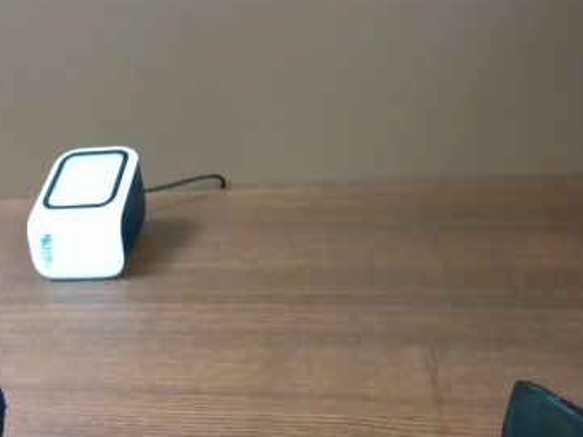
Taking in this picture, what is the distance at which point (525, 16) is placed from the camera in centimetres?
54.7

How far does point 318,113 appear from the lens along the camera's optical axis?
0.600 m

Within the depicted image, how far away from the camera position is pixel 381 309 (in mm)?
415

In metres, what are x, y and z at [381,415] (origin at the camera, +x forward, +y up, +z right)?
(0.321, -0.119, 0.054)

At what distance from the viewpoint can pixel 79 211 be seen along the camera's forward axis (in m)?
0.462

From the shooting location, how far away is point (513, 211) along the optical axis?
54.9cm

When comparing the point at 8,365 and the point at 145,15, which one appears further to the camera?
the point at 145,15

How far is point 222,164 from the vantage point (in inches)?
24.88

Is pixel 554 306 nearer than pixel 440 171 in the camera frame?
Yes

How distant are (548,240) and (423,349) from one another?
0.661 ft

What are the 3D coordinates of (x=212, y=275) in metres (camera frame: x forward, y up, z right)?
(0.470, -0.052, -0.072)

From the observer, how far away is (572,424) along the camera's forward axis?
79mm

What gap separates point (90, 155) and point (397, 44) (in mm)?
343

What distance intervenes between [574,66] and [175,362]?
0.505 meters

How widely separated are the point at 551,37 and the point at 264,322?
1.390ft

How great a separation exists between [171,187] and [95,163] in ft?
0.475

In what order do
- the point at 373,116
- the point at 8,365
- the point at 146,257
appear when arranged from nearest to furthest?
the point at 8,365 → the point at 146,257 → the point at 373,116

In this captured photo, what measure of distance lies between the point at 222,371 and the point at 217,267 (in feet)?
0.459

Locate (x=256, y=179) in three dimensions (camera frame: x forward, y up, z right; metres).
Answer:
(0.640, 0.048, -0.045)

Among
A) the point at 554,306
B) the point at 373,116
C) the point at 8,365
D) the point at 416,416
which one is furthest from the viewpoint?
the point at 373,116

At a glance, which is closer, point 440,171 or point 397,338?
point 397,338

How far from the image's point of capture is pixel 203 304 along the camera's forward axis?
0.433m

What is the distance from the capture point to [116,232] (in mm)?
456
